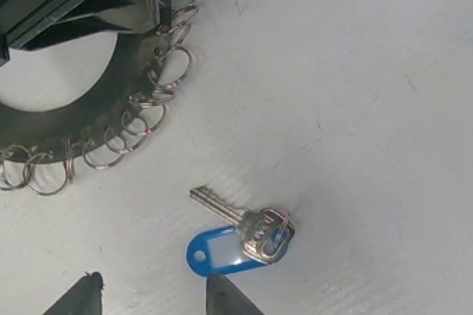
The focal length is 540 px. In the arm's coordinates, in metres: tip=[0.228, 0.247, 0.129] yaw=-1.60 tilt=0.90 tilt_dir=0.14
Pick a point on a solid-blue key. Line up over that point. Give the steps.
Solid-blue key: pixel (239, 239)
Going straight down, the gripper lands at: (205, 259)
Offset right in the picture: about 0.016 m
Offset up in the picture: about 0.009 m
Picture right, in the arm's axes = (cos(yaw), sin(yaw)) = (cos(-1.60), sin(-1.60)) = (-0.029, -1.000)
Picture up, in the arm's axes = (-sin(yaw), cos(yaw)) = (1.000, -0.029)
Move = offset right * picture right + offset up * picture up = 0.016 * (-0.029, -1.000) + 0.009 * (1.000, -0.029) = (0.009, -0.016) m
New position = tip + move = (0.228, 0.247) + (0.009, -0.016) = (0.237, 0.231) m
Distance to move = sqrt(0.009^2 + (-0.016)^2) = 0.018 m
Lined up already (within 0.02 m)? 0.018 < 0.02, so yes
